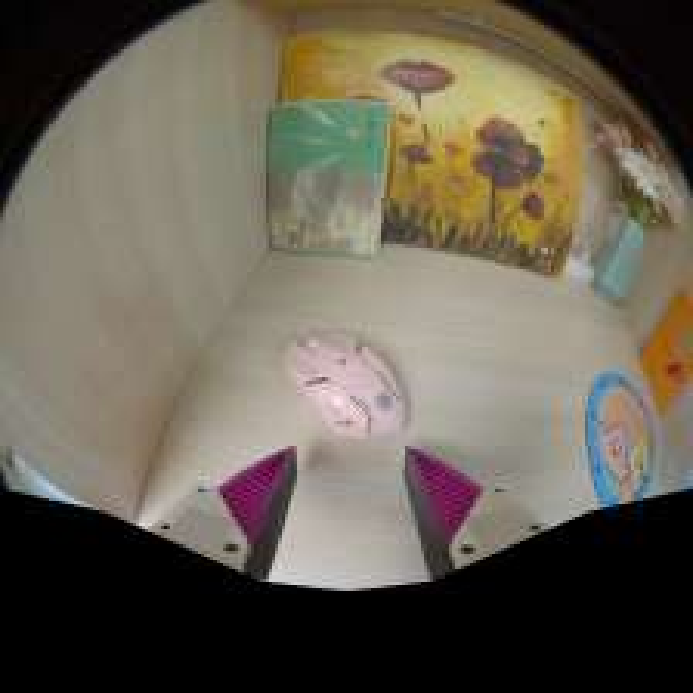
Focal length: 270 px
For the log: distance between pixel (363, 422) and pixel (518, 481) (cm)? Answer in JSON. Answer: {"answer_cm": 15}
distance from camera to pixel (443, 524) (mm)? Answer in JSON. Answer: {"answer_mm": 78}
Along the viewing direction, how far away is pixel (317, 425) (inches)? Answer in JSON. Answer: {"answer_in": 9}
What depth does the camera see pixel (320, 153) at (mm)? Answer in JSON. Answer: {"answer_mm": 294}
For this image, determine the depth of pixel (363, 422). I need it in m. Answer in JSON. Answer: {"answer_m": 0.20}
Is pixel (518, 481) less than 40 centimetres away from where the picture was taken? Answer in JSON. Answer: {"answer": true}
